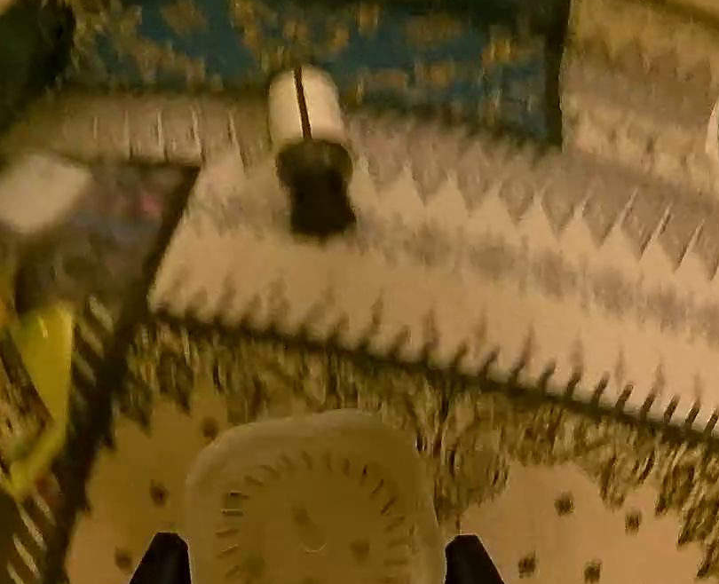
1. Tell me how far it is between point <653, 82> and point <395, 384>.
1: 187 mm
2: 330 mm
1
2. Tell me how far it is between point <491, 496> and point <664, 343>.
1: 134 mm
2: 85 mm
2
3. Tell me how far it is between point <418, 234> and point <90, 125>.
1: 294 mm
2: 149 mm
3: 106 mm
4: 210 mm
2
4. What distance is point <664, 343> from the camera at?
1: 435 mm
2: 170 mm
3: 272 mm
2
5. What's the depth to point <395, 384>?
1: 341 mm
2: 160 mm
2
6. What's the distance from my viewpoint to point <90, 125>?
1: 213 mm
2: 151 mm
1
7. What's the z-distance of point <653, 82> from the camera?
1: 1237 mm
2: 213 mm
3: 382 mm
4: 688 mm
2
8. i need the depth for point <491, 496>
1: 349 mm
2: 145 mm
3: 225 mm
2
